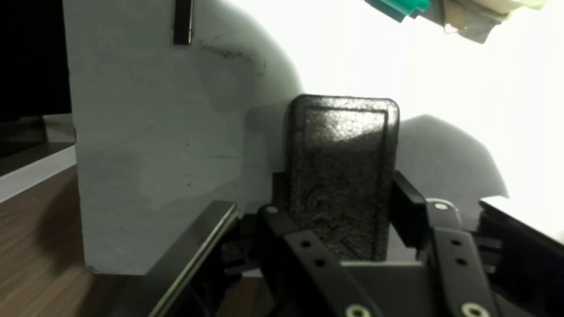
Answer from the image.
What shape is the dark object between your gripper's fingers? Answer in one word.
Rectangular
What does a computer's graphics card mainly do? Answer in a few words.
Renders images for display
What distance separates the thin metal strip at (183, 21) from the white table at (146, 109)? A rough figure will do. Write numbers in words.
Fifty-five millimetres.
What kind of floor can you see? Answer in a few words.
Brown, wood-look floor
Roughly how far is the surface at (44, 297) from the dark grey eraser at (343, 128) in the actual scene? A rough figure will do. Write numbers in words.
Four hundred sixty-three millimetres.
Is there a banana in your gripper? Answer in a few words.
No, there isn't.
